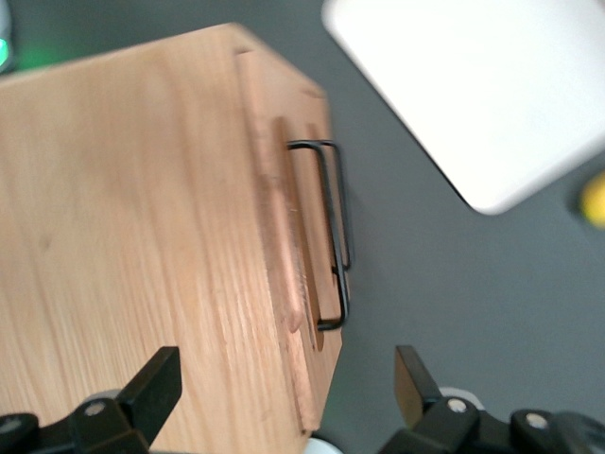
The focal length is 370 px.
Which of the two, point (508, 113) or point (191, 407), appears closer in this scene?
point (191, 407)

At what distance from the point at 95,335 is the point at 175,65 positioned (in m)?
0.239

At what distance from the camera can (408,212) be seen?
55.1 cm

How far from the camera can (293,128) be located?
34.9cm

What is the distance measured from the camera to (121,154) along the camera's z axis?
0.911ft

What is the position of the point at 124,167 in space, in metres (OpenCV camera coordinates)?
(-0.141, -0.046, 0.280)

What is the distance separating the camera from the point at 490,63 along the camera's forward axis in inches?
18.85

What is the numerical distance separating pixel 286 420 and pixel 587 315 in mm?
479

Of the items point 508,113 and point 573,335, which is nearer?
point 508,113

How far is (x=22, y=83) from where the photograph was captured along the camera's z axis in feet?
0.942

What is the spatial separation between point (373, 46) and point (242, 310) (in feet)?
1.365

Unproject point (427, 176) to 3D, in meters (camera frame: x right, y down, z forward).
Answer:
(0.177, -0.075, 0.532)

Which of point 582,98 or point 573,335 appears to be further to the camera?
point 573,335

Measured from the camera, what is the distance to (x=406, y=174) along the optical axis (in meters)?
0.539

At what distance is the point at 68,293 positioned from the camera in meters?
0.319

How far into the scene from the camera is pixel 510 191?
50.9cm

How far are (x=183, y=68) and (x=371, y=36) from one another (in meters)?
0.349
